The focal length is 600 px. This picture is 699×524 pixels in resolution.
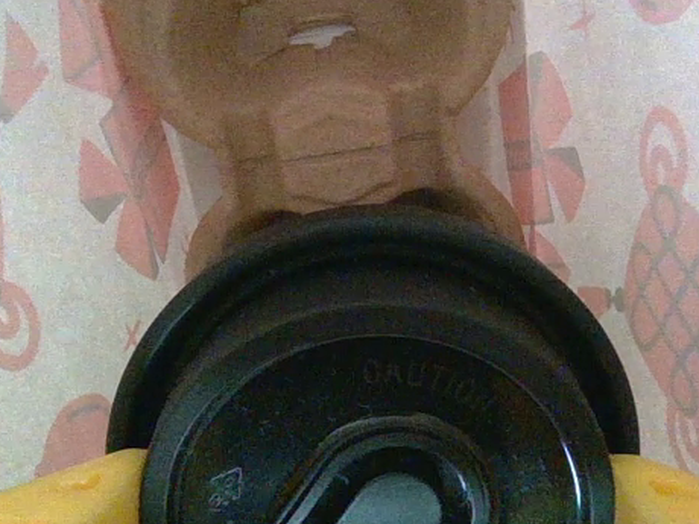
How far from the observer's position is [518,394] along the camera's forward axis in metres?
0.076

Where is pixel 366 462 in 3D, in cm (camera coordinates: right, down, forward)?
(0.2, 2.6, 7.6)

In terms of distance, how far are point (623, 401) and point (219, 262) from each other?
0.212 feet

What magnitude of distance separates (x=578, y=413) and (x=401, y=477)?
2.4 cm

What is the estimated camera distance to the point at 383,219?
0.278ft

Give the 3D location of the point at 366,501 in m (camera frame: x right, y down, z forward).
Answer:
(0.002, 0.031, 0.078)

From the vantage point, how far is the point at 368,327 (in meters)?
0.074

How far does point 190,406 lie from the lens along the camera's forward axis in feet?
0.253

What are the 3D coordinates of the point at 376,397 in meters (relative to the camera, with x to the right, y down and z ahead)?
(0.003, 0.017, 0.077)

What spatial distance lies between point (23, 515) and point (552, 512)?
0.219 feet

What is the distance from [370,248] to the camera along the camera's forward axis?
0.085 meters

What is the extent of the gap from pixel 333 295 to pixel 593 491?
0.142 feet

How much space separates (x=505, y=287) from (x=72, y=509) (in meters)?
0.064

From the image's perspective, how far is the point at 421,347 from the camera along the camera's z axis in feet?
0.247

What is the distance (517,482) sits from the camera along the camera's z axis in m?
0.078

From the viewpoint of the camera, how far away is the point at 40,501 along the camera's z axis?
0.076m

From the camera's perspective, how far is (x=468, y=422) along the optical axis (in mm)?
77

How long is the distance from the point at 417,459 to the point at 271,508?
0.021 meters
